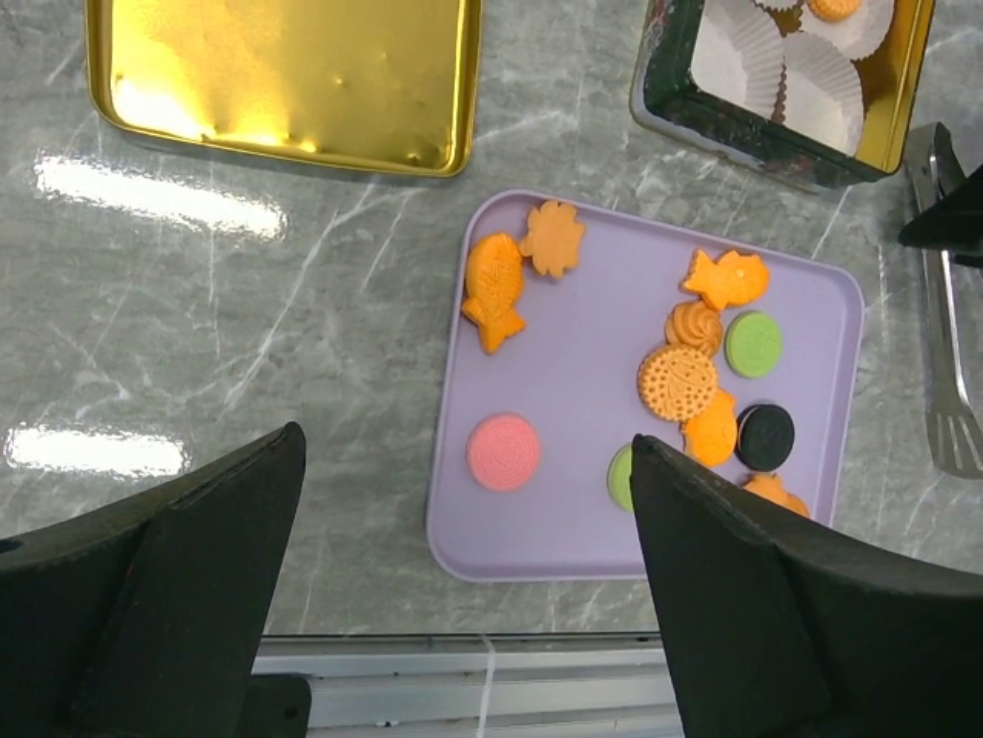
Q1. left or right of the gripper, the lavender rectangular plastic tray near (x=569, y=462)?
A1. Right.

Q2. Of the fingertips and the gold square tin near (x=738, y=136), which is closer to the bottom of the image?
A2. The fingertips.

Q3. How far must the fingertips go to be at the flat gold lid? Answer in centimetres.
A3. About 23 cm.

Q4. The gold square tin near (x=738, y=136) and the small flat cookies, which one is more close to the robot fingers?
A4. The small flat cookies.

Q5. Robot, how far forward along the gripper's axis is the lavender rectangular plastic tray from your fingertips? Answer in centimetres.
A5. About 11 cm.

